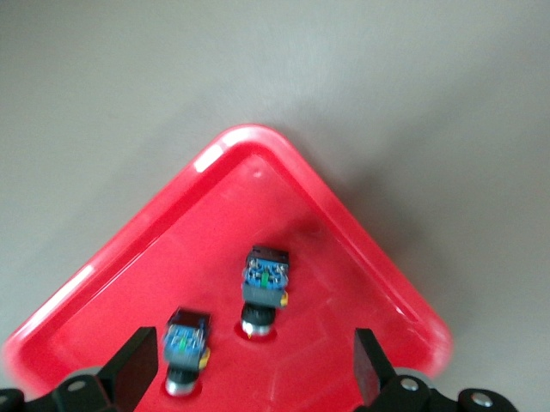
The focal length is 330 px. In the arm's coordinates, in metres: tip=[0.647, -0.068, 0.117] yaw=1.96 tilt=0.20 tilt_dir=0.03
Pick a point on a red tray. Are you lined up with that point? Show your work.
Red tray: pixel (129, 257)
Going straight down, the gripper lands at: (275, 241)
Offset right in the image: about -0.129 m
Offset up in the image: about -0.013 m
Image right, in the arm's axes = (cos(yaw), sin(yaw)) = (cos(1.96), sin(1.96)) = (-0.379, 0.925)
Image up, in the arm's axes = (-sin(yaw), cos(yaw)) = (-0.925, -0.379)
Move = offset right * image right + offset up * image up = -0.129 * (-0.379, 0.925) + (-0.013) * (-0.925, -0.379) = (0.061, -0.114) m
Goal = tip + move = (0.647, -0.068) + (0.061, -0.114) = (0.708, -0.182) m
Distance to move = sqrt(0.061^2 + (-0.114)^2) = 0.129 m
Lined up (within 0.02 m)? 0.129 >= 0.02, so no
